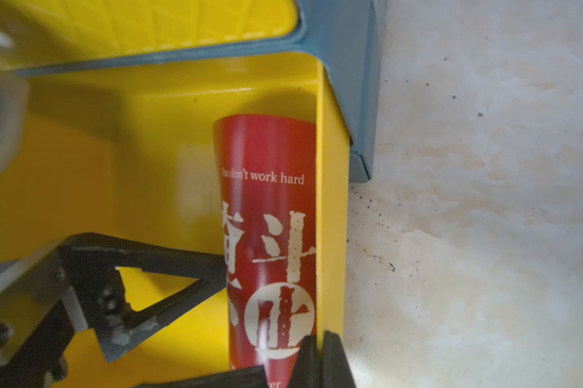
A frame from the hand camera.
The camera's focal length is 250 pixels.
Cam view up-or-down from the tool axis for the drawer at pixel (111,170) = Up
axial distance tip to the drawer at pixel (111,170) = 4.1 in
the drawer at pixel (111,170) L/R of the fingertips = Left
